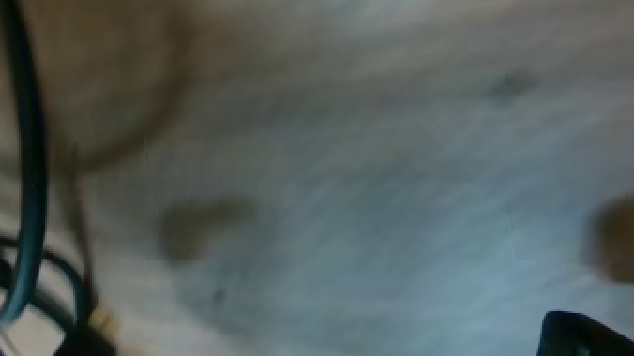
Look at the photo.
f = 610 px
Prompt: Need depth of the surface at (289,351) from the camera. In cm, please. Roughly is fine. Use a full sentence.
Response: Relative to the camera, the surface at (289,351) sits at a depth of 17 cm.

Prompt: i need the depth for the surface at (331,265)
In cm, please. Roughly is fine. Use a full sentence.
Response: The surface at (331,265) is at a depth of 14 cm.

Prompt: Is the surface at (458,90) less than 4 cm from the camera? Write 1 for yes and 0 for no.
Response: 0

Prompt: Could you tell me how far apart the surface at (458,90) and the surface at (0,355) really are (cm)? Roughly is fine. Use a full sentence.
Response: The surface at (0,355) lies at a distance from the surface at (458,90) of about 31 cm.

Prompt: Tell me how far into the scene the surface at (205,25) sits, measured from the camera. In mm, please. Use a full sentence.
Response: The distance between the lens and the surface at (205,25) is 121 mm.

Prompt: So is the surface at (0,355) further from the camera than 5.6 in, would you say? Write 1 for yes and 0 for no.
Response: 1

